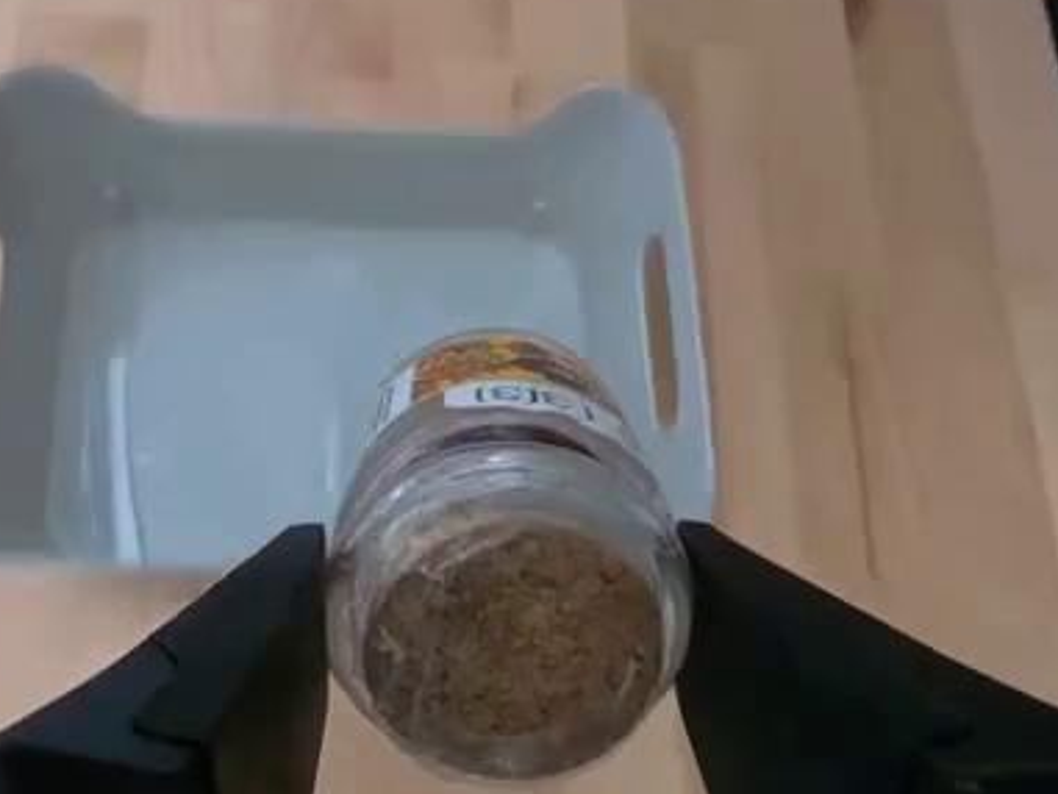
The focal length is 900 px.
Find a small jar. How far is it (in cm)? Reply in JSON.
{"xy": [506, 576], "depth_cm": 8.7}
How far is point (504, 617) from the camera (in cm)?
8.7
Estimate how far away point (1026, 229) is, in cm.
34.8
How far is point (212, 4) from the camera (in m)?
0.346
